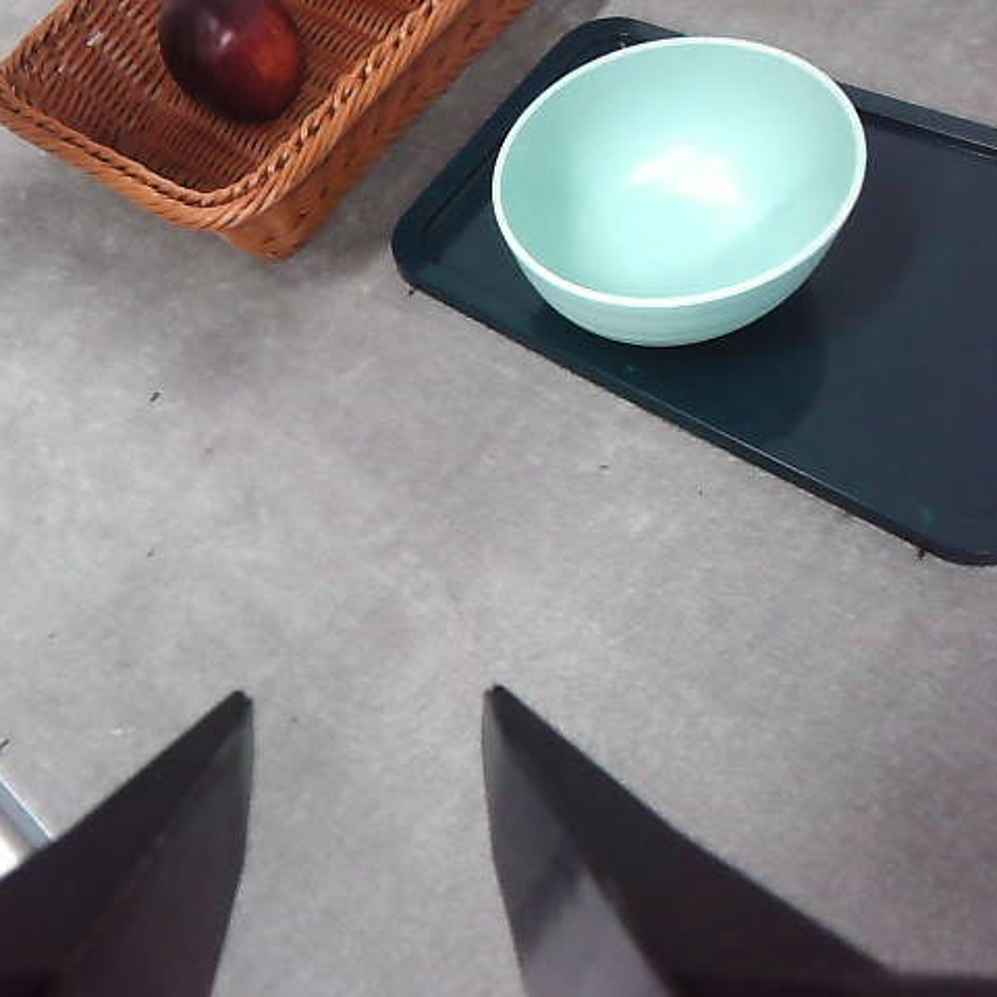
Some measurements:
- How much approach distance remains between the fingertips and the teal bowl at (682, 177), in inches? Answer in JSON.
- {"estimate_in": 11.3}
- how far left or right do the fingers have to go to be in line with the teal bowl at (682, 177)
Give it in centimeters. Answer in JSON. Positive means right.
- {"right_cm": 12.6}
